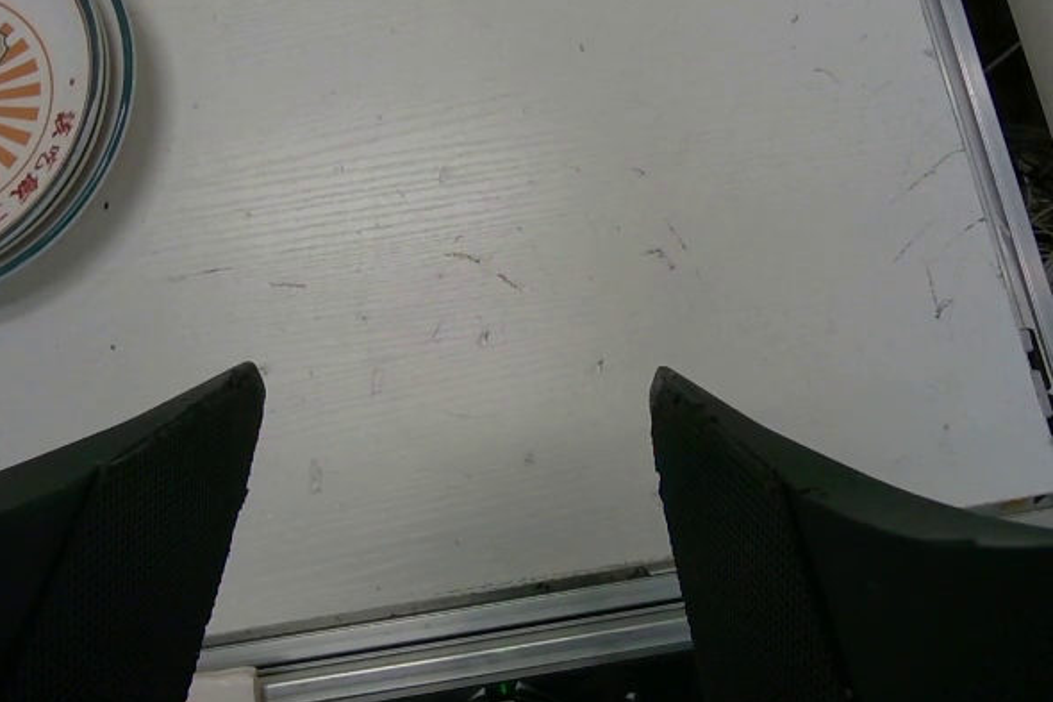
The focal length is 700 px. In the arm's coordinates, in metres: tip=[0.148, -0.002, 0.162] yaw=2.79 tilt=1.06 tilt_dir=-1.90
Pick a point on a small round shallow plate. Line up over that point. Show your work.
Small round shallow plate: at (8, 58)
Where the gripper would land: (485, 405)
Offset right in the picture ≈ -0.223 m
Offset up in the picture ≈ 0.158 m
Picture right, in the arm's axes = (cos(yaw), sin(yaw)) = (cos(2.79), sin(2.79)) = (-0.939, 0.344)
Picture up, in the arm's axes = (-sin(yaw), cos(yaw)) = (-0.344, -0.939)
Move = offset right × picture right + offset up × picture up = -0.223 × (-0.939, 0.344) + 0.158 × (-0.344, -0.939) = (0.155, -0.225) m
Target = tip + move = (0.148, -0.002) + (0.155, -0.225) = (0.303, -0.227) m
Distance to move = √(0.155² + (-0.225)²) = 0.273 m
Lined up before moving (within 0.02 m)? 0.273 ≥ 0.02, so no
